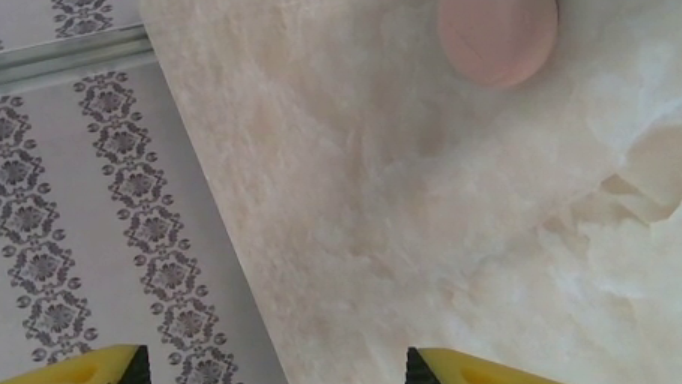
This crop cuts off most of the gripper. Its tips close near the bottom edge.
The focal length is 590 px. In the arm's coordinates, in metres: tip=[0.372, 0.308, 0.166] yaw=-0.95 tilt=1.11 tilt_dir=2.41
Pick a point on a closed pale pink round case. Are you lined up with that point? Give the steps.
Closed pale pink round case: at (496, 21)
Spot straight below the gripper: right of the image
Gap right in the image ≈ -0.091 m
Gap up in the image ≈ -0.006 m
Image right, in the arm's axes = (cos(yaw), sin(yaw)) = (cos(-0.95), sin(-0.95)) = (0.582, -0.813)
Image up, in the arm's axes = (-sin(yaw), cos(yaw)) = (0.813, 0.582)
Move = gap right * image right + gap up * image up = -0.091 * (0.582, -0.813) + (-0.006) * (0.813, 0.582) = (-0.058, 0.070) m
Target = tip + move = (0.372, 0.308) + (-0.058, 0.070) = (0.314, 0.378) m
Distance to move = sqrt((-0.058)^2 + 0.070^2) = 0.091 m
Lined up (within 0.02 m)? 0.091 >= 0.02, so no
